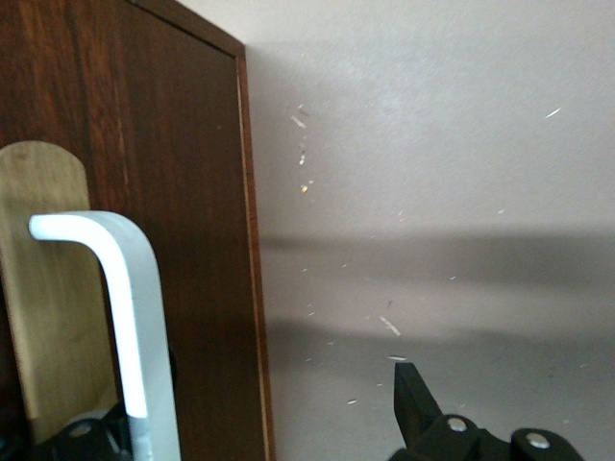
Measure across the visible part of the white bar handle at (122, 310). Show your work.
Actual size ≈ 7.6 cm
Endpoints: (78, 211), (176, 428)
Size in pixels = √((176 − 78)² + (428 − 211)²) = 238 px
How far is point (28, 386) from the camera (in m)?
0.109
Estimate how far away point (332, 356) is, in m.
0.257
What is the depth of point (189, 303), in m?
0.190
